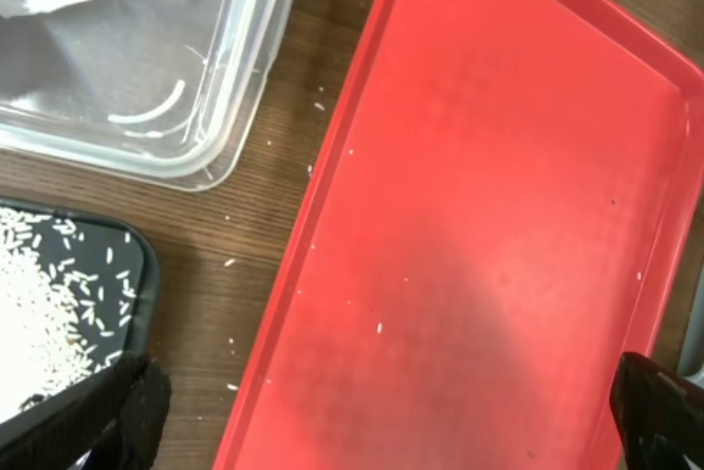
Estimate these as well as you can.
Counting only the direction the gripper points, the red tray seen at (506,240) is ahead of the jaw tips by 21 cm.
In the left-right direction, the red tray is displaced from the claw by 8 cm right.
